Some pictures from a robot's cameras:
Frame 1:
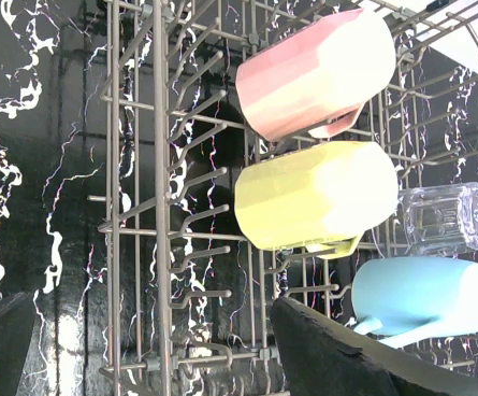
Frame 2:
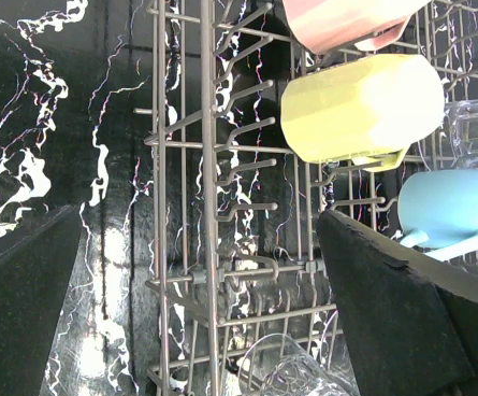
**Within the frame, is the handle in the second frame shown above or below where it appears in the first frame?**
Above

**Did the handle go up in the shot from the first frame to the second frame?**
Yes

